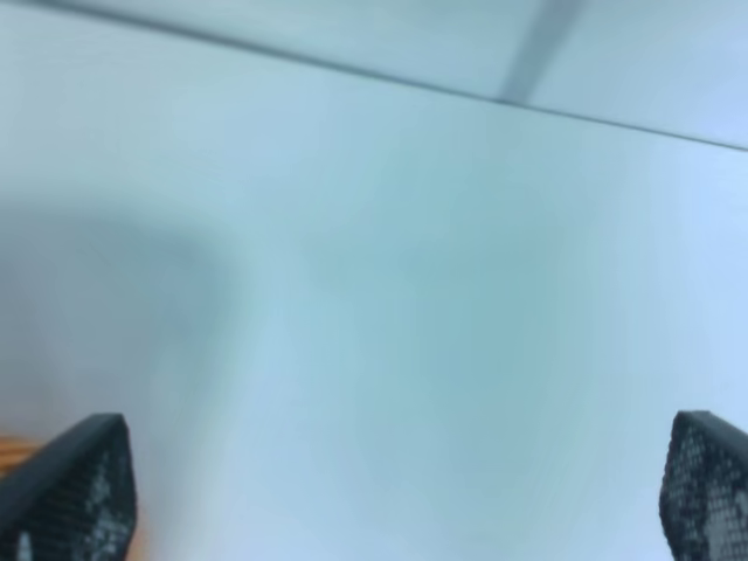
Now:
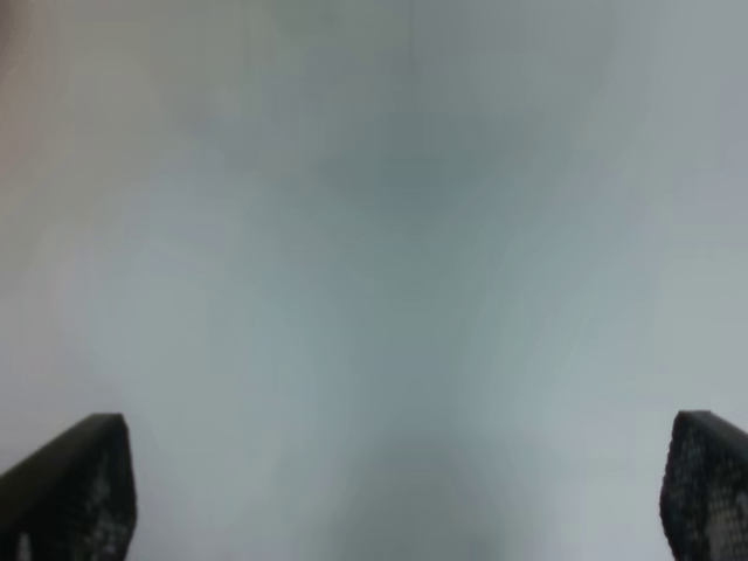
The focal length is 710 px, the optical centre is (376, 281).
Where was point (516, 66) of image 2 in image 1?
out of view
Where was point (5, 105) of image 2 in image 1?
out of view
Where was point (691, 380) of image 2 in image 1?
out of view
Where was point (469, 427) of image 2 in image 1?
out of view
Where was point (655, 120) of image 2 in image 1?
out of view
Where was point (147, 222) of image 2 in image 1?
out of view
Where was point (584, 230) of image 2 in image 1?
out of view
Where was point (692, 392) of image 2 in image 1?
out of view
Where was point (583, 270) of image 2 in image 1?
out of view
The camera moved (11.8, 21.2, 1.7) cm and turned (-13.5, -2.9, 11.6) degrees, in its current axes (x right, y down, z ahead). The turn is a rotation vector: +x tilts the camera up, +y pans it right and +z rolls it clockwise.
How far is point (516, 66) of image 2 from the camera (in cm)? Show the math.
Same point in image 1: out of view, so can't triangulate
Depth ≈ 33.2 cm
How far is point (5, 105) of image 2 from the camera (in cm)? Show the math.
Same point in image 1: out of view, so can't triangulate
Depth ≈ 34.4 cm
